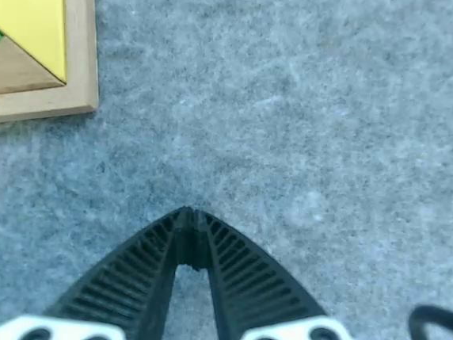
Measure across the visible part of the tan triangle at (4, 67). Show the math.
Real size ≈ 2.3 cm
Opposite edges: (1, 38), (8, 92)
Size in pixels = √((8 − 1)² + (92 − 38)²) = 54 px
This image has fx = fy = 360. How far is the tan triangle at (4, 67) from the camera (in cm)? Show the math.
Depth = focal length × real size / size in pixels = 360 × 2.3 / 54 = 15.3 cm
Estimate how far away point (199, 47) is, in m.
0.148
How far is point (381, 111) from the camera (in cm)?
13.6
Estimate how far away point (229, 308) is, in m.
0.082
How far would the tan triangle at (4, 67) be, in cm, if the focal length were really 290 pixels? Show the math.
Depth = focal length × real size / size in pixels = 290 × 2.3 / 54 = 12.4 cm
